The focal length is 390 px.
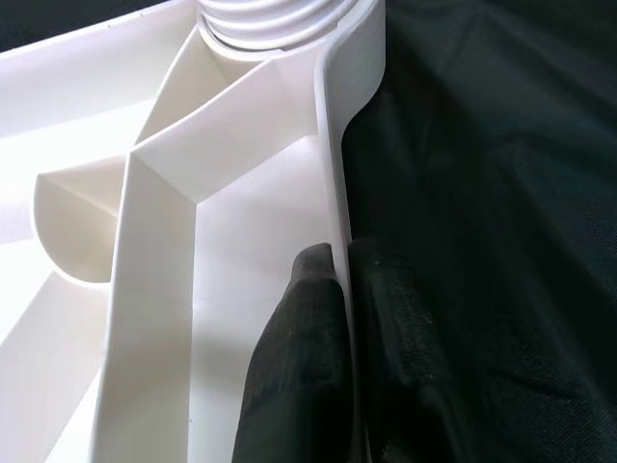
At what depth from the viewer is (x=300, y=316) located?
60mm

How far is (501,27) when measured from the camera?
0.119 metres

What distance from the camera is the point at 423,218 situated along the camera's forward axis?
0.105 metres

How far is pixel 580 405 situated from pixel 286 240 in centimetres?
8.5

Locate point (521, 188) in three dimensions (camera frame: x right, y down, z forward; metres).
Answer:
(0.053, -0.011, 0.099)

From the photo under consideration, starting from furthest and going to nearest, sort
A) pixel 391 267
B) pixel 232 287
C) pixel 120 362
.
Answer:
1. pixel 232 287
2. pixel 120 362
3. pixel 391 267

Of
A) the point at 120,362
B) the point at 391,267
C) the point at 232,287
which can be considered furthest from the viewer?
the point at 232,287

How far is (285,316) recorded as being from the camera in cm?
6.2

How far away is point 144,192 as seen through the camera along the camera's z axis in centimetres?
12.4

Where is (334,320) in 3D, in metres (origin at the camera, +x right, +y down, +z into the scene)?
(0.003, 0.014, 0.061)

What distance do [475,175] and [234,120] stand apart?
0.244 feet

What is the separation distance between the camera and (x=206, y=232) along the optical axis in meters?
0.141

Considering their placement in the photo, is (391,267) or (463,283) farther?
(463,283)

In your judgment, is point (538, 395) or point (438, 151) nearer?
point (538, 395)

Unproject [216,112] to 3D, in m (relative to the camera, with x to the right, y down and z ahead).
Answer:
(-0.030, -0.036, 0.120)

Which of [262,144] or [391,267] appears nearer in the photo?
[391,267]

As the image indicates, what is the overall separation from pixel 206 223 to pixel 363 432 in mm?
95

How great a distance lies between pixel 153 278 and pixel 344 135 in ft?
0.240

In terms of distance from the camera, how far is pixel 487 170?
104 millimetres

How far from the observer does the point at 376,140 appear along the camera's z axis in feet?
0.383

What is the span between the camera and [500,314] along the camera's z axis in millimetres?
90

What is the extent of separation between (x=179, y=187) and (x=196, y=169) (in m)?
0.010

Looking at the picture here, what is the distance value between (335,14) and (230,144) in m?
0.053
